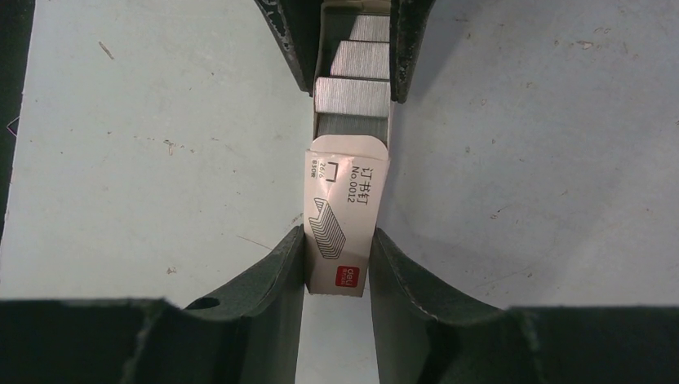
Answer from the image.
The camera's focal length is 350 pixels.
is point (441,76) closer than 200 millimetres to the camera Yes
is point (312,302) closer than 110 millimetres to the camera No
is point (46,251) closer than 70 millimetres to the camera No
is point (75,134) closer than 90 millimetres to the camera No
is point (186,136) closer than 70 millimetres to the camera No
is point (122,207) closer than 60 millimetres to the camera No
